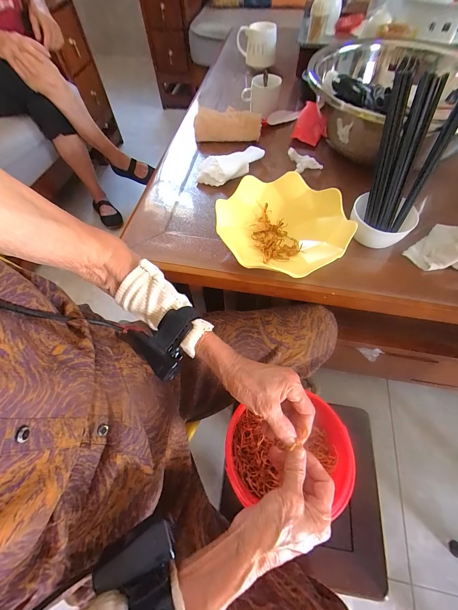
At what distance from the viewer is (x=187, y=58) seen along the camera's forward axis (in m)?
1.461

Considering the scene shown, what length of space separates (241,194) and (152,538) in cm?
46.1

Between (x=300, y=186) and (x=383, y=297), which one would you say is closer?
(x=383, y=297)

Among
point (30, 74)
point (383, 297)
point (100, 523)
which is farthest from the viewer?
point (30, 74)

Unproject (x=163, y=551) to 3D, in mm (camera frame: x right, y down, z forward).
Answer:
(-57, 215, 219)

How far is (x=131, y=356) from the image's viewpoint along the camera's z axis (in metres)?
0.326

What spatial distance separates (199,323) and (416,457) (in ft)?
2.542

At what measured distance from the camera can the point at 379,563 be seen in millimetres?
394

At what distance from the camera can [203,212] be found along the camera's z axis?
470 mm

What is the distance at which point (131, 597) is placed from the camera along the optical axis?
0.691 ft

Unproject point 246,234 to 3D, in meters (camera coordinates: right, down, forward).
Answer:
(0.029, -0.116, 0.415)

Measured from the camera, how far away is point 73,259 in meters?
0.263

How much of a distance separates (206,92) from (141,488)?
979 mm

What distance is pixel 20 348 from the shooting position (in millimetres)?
191

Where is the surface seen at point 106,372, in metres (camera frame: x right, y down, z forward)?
(-0.135, 0.074, 0.276)

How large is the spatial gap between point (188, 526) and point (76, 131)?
119.6 cm

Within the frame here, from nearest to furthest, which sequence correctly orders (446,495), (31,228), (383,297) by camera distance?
(31,228) → (383,297) → (446,495)

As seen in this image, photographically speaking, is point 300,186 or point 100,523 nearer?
point 100,523

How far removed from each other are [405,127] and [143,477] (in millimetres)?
606

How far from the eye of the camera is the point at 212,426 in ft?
2.400

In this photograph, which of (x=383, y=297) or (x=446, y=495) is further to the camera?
(x=446, y=495)

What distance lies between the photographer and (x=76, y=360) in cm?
25.1

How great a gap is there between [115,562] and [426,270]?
0.529 meters
